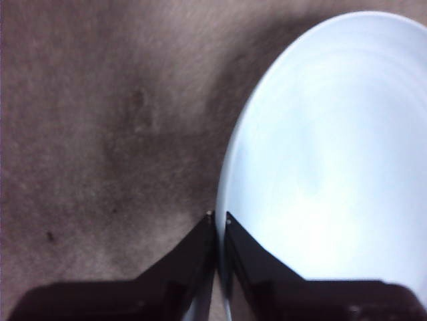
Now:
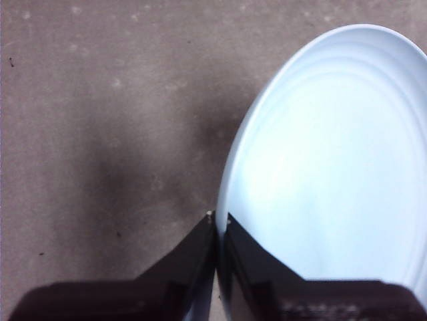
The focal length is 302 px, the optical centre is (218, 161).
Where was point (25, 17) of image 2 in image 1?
out of view
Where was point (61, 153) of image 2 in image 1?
out of view
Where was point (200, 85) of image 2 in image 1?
out of view
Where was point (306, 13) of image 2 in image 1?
out of view
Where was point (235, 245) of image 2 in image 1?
on the gripper
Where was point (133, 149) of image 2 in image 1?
[88, 16]
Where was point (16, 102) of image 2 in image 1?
out of view
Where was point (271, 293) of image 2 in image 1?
on the gripper
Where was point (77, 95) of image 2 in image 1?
out of view
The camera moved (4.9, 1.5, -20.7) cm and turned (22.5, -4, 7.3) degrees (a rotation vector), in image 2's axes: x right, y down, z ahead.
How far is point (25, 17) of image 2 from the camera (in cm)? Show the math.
Match in image 1: out of view, so can't triangulate
Depth by eye: about 42.6 cm
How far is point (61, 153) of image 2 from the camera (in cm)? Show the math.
Match in image 1: out of view, so can't triangulate
Depth by eye: about 35.1 cm
